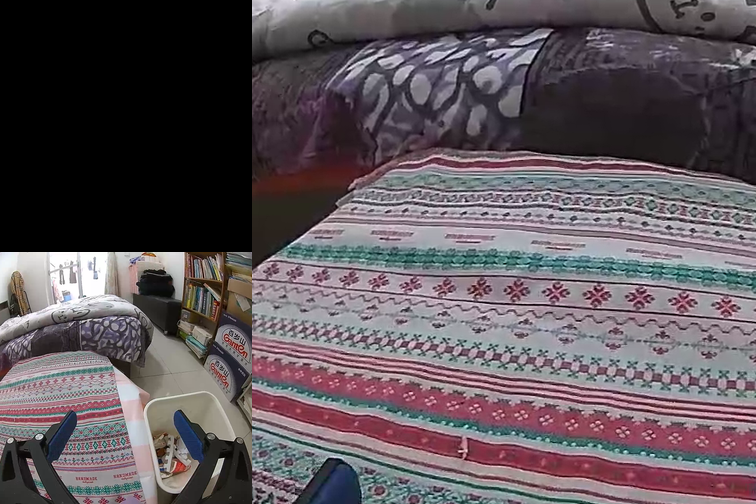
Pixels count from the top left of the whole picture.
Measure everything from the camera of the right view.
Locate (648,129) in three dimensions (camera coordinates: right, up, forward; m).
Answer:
(0.137, 0.120, 0.512)

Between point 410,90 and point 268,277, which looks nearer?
point 268,277

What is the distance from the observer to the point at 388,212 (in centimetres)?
49.5

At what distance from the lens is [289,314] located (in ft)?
1.351

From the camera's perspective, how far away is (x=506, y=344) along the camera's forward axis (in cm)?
34.9

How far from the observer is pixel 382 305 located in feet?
1.316

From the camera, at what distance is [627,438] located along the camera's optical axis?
0.280 m

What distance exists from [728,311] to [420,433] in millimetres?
206

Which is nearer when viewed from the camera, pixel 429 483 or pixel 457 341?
pixel 429 483

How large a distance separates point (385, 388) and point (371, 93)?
411 millimetres

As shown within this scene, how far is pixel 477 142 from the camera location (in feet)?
1.908

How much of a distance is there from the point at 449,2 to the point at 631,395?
553mm

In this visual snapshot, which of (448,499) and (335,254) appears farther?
(335,254)

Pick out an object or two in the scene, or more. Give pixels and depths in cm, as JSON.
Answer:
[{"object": "patterned table", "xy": [574, 352], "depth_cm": 33.6}]

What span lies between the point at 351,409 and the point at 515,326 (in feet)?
0.393

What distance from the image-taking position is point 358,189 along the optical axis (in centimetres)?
63.1

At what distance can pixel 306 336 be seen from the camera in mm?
388

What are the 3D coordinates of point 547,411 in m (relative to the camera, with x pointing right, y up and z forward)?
(0.024, -0.090, 0.303)
